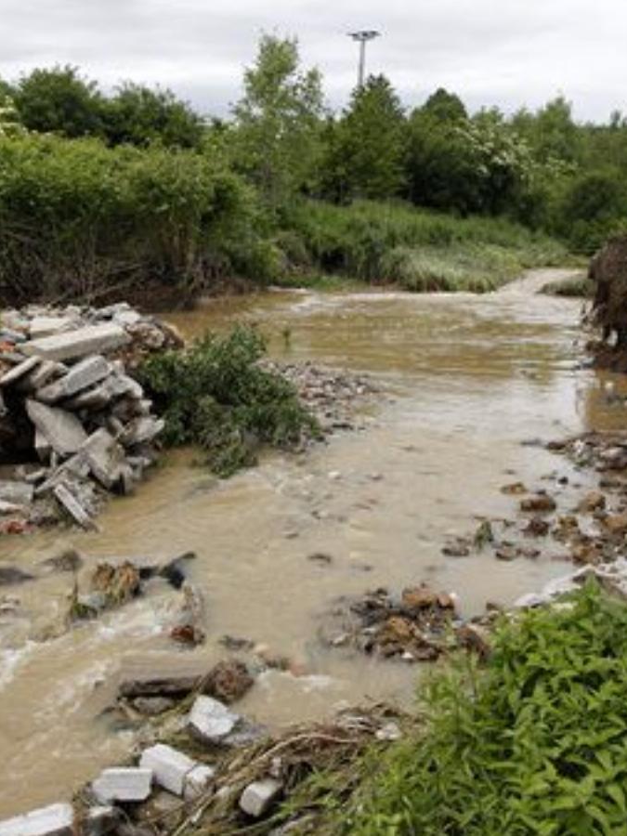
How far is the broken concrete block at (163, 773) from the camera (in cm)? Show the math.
Endpoints: (140, 752), (187, 778)
Physical span ≈ 23.9 cm
Apparent span = √((187 − 140)² + (778 − 752)²) = 54 px
Focal length ≈ 960 px
Depth = focal length × physical span / apparent span = 960 × 23.9 / 54 = 424.9 cm
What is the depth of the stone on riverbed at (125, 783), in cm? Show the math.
Endpoints: (90, 785), (153, 785)
Physical span ≈ 27.3 cm
Apparent span = 153 − 90 = 63 px
Depth = focal length × physical span / apparent span = 960 × 27.3 / 63 = 416.0 cm
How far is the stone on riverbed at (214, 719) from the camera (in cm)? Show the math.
Endpoints: (191, 705), (236, 731)
Physical span ≈ 25.5 cm
Apparent span = √((236 − 191)² + (731 − 705)²) = 52 px
Depth = focal length × physical span / apparent span = 960 × 25.5 / 52 = 470.8 cm
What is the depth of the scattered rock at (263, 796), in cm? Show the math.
Endpoints: (238, 798), (278, 798)
Physical span ≈ 15.8 cm
Apparent span = 278 − 238 = 40 px
Depth = focal length × physical span / apparent span = 960 × 15.8 / 40 = 379.2 cm
